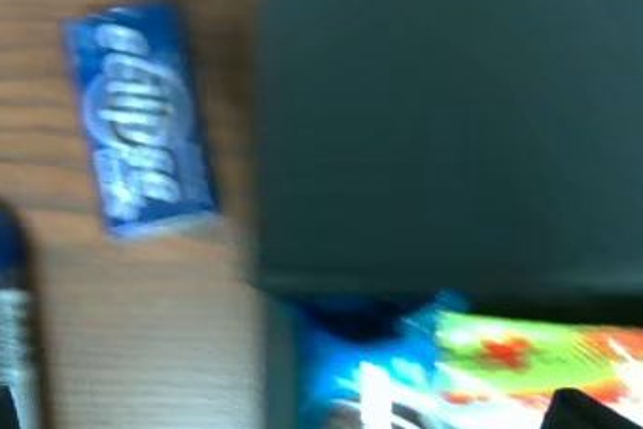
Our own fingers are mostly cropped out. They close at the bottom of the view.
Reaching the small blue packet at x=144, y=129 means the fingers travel 4.3 cm to the left, 0.5 cm up and 12.4 cm forward.
